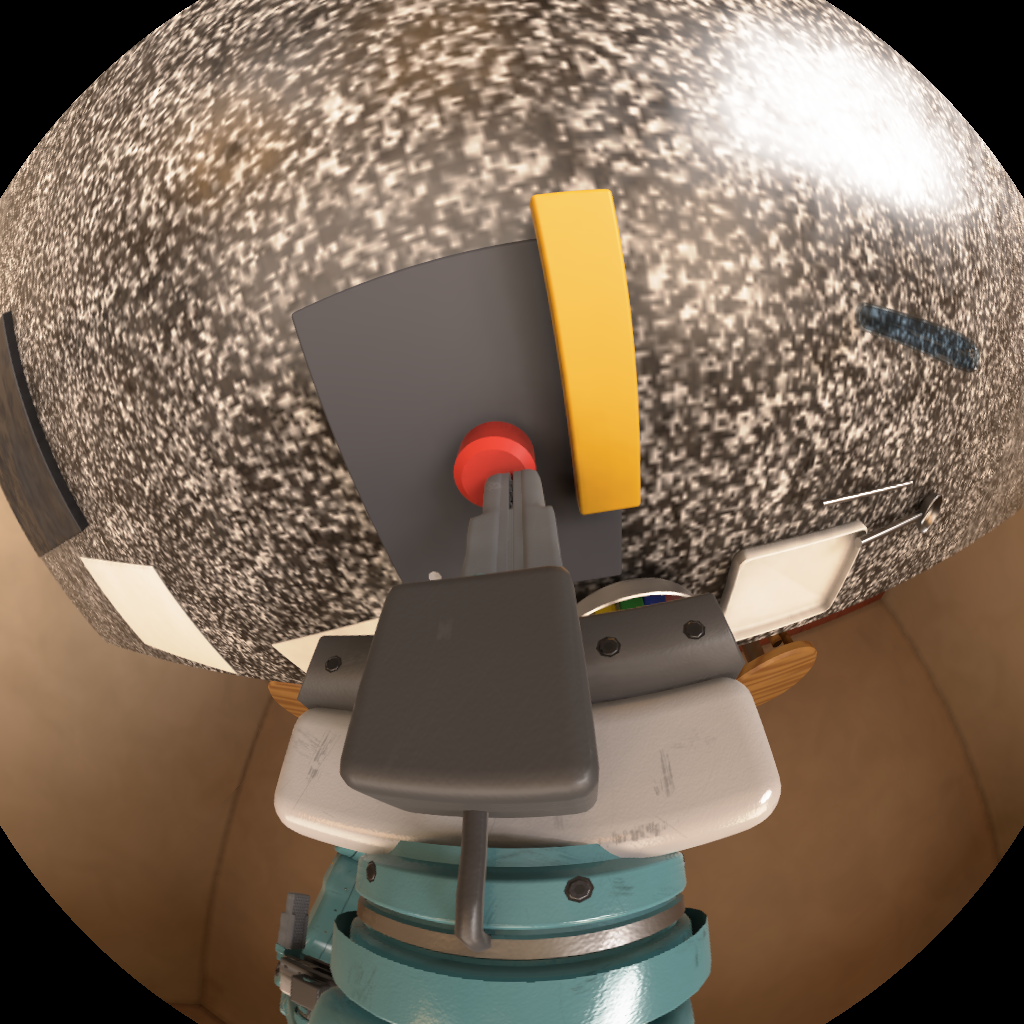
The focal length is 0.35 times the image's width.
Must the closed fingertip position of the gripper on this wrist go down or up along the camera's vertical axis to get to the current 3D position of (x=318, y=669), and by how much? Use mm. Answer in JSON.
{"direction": "down", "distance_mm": 43}

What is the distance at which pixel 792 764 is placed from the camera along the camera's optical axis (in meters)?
1.260

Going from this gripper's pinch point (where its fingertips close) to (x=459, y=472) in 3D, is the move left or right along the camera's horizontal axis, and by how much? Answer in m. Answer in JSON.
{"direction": "left", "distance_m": 0.025}

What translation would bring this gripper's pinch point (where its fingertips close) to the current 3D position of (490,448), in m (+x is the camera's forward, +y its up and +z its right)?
(-0.013, 0.020, -0.011)

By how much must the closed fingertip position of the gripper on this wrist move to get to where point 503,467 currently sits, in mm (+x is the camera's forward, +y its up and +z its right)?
(-9, 13, -6)

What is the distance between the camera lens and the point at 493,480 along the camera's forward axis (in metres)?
0.145

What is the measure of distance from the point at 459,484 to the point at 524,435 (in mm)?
37

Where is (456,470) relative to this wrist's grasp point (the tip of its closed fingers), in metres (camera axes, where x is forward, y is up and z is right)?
(-0.005, 0.012, -0.026)

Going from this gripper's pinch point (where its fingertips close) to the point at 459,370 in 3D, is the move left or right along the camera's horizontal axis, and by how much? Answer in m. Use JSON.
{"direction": "left", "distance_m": 0.025}

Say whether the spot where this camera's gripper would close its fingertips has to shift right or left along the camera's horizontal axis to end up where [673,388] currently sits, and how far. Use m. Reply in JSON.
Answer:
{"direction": "right", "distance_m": 0.088}

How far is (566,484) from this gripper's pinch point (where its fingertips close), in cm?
3.5

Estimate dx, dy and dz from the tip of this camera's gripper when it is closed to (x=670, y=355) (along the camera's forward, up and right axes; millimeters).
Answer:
(11, 78, 83)

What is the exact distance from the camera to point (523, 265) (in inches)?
4.82

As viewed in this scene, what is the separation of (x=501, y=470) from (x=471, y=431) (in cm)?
2.6

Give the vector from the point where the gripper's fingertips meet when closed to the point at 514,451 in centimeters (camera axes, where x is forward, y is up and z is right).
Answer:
(-1.2, 1.9, -0.1)

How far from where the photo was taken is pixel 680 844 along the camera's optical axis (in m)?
0.033

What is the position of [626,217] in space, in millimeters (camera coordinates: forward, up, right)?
(129, 143, 56)

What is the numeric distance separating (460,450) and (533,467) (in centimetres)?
3.2

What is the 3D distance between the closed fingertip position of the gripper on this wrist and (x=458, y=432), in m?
0.042

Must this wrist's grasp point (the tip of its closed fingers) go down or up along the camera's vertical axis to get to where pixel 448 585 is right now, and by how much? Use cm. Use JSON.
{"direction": "down", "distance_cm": 1.8}
